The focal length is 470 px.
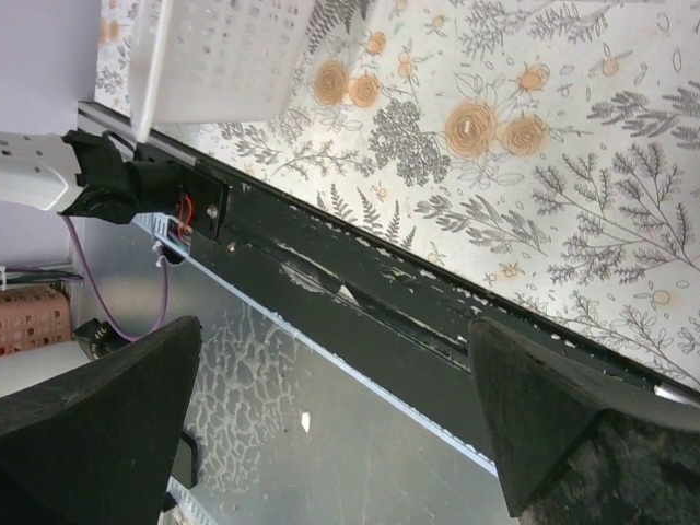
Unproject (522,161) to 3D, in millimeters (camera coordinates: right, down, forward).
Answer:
(123, -72, 342)

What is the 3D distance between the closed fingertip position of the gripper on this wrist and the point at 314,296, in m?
0.33

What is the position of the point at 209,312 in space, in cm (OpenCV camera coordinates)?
(-17.8, 6.3, 59.0)

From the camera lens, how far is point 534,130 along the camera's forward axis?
0.34 meters

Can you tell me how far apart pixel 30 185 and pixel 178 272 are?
0.726 ft

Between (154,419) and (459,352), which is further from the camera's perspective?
(459,352)

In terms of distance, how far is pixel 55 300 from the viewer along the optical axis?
844 millimetres

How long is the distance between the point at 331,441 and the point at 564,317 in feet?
0.88

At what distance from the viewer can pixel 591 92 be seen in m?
0.31

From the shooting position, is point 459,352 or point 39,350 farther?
point 39,350

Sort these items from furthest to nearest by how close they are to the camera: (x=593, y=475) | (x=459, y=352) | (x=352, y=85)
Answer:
(x=352, y=85) > (x=459, y=352) > (x=593, y=475)

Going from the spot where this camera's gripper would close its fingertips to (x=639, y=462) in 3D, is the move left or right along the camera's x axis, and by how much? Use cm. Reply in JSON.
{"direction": "right", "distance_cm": 4.6}

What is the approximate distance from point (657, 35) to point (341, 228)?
27.4cm

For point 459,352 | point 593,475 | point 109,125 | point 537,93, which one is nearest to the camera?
point 593,475

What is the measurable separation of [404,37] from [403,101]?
50 millimetres

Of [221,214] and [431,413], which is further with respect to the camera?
[221,214]

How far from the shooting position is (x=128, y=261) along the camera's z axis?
0.71 metres

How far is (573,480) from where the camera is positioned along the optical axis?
85 mm

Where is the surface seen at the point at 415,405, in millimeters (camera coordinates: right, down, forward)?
(57, 126, 418)

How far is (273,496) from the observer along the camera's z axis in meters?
0.55

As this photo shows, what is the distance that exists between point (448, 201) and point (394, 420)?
204 millimetres

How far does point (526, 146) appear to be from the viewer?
13.35 inches

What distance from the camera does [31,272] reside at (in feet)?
2.57

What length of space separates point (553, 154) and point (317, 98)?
0.734 feet

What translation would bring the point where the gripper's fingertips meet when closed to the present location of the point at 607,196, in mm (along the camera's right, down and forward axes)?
(173, -63, 163)

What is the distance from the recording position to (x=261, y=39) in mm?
328

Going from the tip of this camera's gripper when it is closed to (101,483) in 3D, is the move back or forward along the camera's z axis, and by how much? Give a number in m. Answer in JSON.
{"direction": "back", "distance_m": 0.063}
